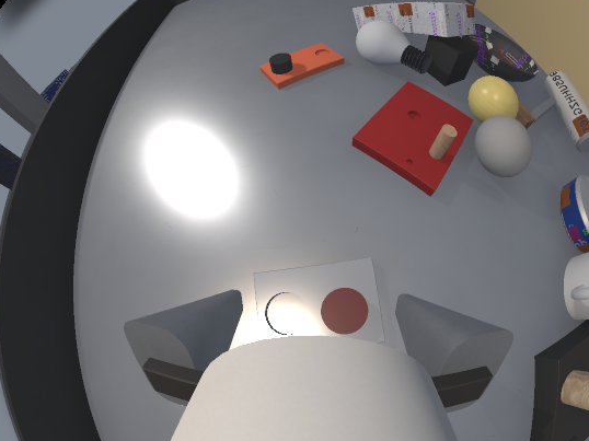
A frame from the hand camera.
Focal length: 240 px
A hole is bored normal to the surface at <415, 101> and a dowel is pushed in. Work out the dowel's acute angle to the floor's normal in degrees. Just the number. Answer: 0
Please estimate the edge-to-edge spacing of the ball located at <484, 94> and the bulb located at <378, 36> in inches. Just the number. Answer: 2.0
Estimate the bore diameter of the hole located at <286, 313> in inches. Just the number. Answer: 1.2
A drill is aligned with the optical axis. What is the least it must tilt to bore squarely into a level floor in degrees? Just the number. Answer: 21
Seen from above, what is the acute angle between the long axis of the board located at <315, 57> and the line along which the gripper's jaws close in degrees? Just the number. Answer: 34
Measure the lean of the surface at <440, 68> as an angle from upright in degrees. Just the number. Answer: 0
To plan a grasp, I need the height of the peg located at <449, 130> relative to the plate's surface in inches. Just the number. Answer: 1.2
